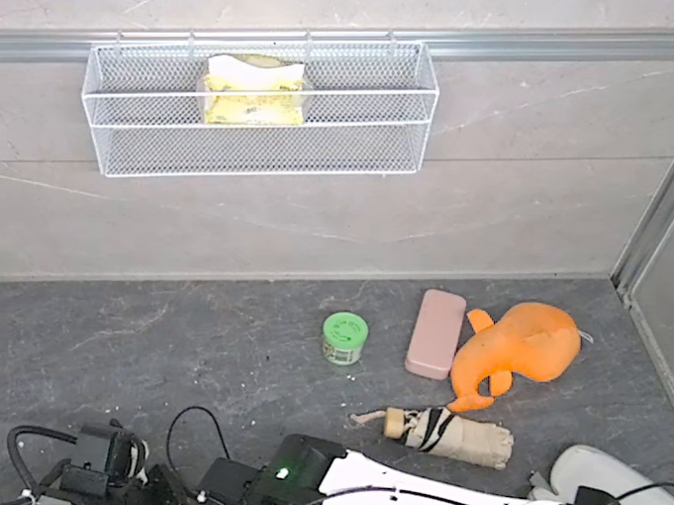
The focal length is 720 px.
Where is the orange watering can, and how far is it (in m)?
(539, 341), 1.056 m
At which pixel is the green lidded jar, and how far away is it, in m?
(345, 333), 1.102 m
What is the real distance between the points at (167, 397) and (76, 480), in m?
0.338
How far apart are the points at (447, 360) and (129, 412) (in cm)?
48.4
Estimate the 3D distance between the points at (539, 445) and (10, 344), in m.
0.817
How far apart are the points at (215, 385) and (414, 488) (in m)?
0.583
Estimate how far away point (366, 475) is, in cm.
57.4
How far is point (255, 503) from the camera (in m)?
0.590
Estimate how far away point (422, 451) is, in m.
0.993
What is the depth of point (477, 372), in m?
1.066
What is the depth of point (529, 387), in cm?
109.5
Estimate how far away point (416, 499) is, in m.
0.539
